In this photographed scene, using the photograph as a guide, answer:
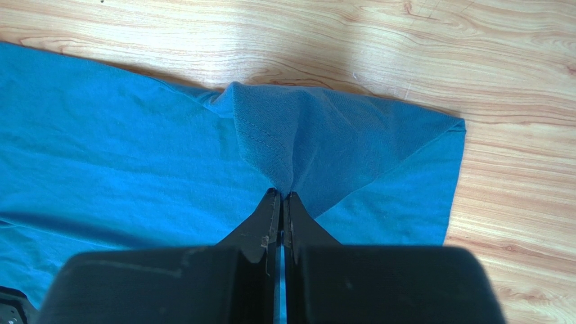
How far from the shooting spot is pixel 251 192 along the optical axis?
0.30 metres

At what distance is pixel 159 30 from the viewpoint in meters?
0.24

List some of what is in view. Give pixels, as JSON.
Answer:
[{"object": "teal shirt", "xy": [304, 141]}]

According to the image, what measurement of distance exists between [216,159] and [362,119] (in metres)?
0.14

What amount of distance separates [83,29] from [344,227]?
0.30 m

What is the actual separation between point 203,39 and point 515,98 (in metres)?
0.25

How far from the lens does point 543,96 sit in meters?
0.21

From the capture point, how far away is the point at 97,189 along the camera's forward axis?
1.078 ft

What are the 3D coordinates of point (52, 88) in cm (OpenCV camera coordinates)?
(-22.6, -7.1, 27.9)

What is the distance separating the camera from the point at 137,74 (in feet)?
0.85

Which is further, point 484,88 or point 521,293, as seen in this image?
point 521,293

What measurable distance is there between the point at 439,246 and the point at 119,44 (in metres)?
0.29

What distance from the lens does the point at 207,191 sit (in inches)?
11.97

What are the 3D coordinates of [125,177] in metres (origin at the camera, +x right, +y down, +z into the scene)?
(-0.172, 0.018, 0.314)

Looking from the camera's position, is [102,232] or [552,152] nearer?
[552,152]

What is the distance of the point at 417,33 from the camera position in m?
0.21

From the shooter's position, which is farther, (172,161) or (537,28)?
(172,161)

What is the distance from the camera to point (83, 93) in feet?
0.91
